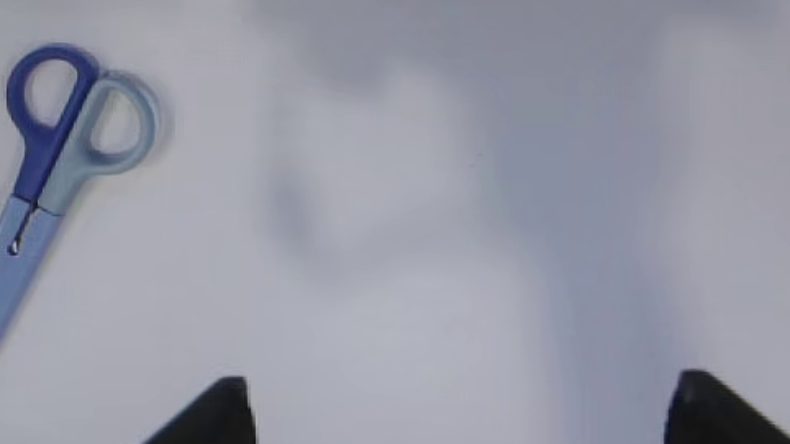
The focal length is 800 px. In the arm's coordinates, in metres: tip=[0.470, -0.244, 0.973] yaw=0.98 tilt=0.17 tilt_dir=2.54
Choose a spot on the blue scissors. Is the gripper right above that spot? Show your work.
Blue scissors: pixel (43, 185)
Where the gripper would land: (445, 175)
Offset right in the picture ≈ -0.141 m
Offset up in the picture ≈ -0.001 m
Picture right, in the arm's axes = (cos(yaw), sin(yaw)) = (cos(0.98), sin(0.98)) = (0.557, 0.830)
Picture up, in the arm's axes = (-sin(yaw), cos(yaw)) = (-0.830, 0.557)
Move = offset right × picture right + offset up × picture up = -0.141 × (0.557, 0.830) + (-0.001) × (-0.830, 0.557) = (-0.078, -0.118) m
New position = tip + move = (0.470, -0.244) + (-0.078, -0.118) = (0.392, -0.362) m
Distance to move = √((-0.078)² + (-0.118)²) = 0.141 m
Lined up (within 0.02 m)? 0.141 ≥ 0.02, so no
